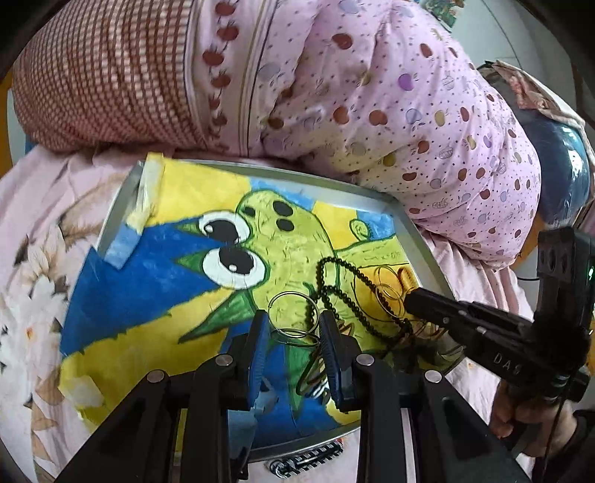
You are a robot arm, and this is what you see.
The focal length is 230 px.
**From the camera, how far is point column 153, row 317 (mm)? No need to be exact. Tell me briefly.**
I'd estimate 138 millimetres.

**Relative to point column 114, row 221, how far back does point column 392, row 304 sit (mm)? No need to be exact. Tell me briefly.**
Estimated 89 millimetres.

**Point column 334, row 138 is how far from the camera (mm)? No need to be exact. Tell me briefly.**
I'd estimate 218 millimetres.

